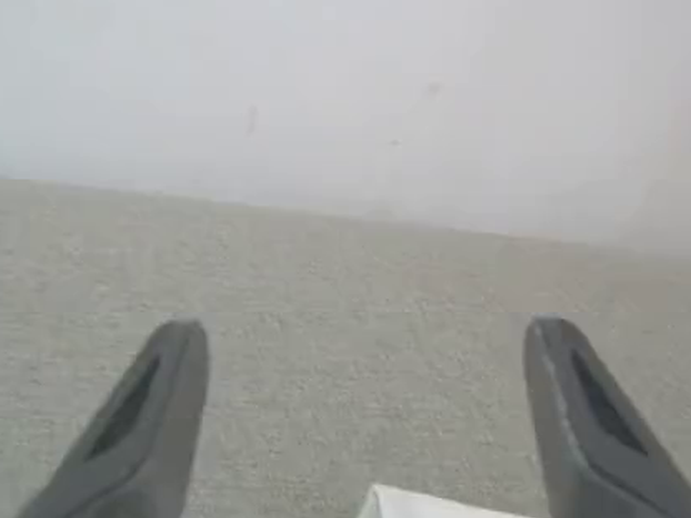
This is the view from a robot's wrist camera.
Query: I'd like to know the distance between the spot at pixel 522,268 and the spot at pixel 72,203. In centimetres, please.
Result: 24.4 centimetres.
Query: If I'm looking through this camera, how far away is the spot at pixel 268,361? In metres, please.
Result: 0.336 metres.
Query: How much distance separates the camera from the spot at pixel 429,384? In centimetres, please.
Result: 34.8 centimetres.
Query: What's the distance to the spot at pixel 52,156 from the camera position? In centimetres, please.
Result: 56.4 centimetres.
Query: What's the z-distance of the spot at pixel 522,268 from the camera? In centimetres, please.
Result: 46.4 centimetres.
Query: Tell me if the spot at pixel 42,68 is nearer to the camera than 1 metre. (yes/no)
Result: Yes.
